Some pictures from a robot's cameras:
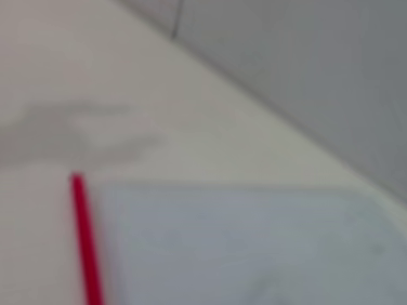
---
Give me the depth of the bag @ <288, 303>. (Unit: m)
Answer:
0.396 m
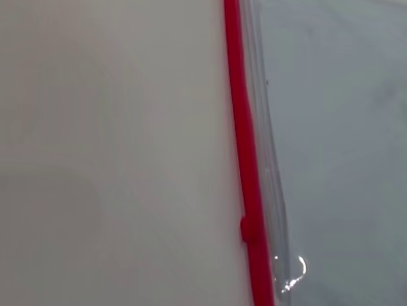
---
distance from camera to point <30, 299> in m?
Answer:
0.208 m
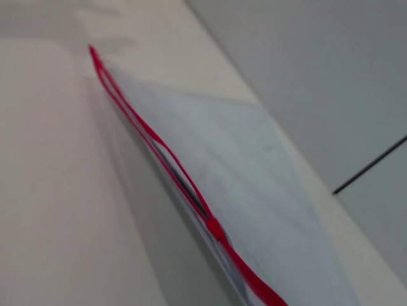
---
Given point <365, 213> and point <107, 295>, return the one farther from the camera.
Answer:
Point <365, 213>
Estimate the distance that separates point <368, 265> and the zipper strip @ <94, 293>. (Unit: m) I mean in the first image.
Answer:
0.188 m
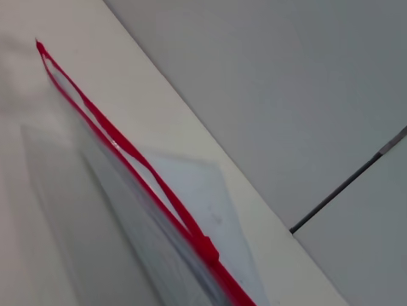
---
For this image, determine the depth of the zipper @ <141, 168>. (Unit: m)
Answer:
0.429 m
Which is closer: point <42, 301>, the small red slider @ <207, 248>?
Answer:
Point <42, 301>
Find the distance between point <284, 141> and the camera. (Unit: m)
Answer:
0.478 m
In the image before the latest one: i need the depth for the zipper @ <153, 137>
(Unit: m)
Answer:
0.341 m
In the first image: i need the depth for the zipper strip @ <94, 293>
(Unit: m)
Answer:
0.370 m
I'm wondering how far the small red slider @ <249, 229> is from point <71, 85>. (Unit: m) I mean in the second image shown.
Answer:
0.113 m
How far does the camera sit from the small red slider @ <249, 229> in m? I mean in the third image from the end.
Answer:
0.252 m
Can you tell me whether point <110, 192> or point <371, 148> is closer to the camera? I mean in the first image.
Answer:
Point <110, 192>
